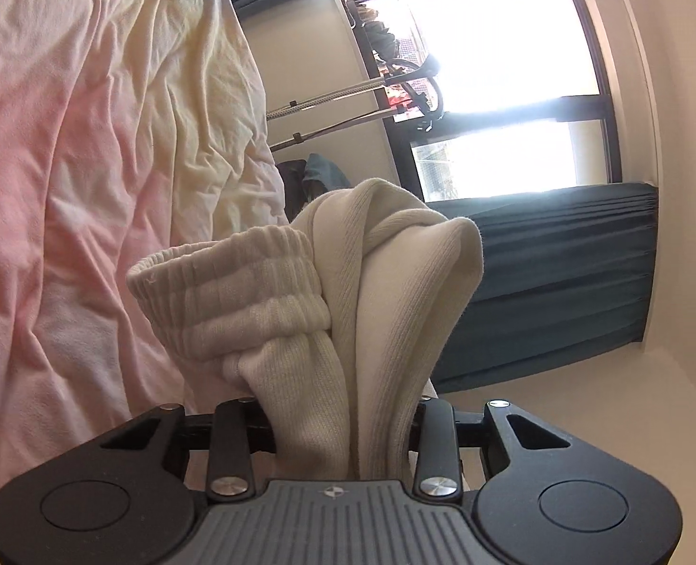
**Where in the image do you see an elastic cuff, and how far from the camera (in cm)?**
(242, 294), 9.9cm

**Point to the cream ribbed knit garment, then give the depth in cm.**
(338, 313), 10.5cm

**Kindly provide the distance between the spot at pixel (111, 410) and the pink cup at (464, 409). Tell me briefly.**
This image doesn't seem to have a pink cup in it.

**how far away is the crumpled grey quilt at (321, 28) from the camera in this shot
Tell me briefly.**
There isn't a crumpled grey quilt in this view.

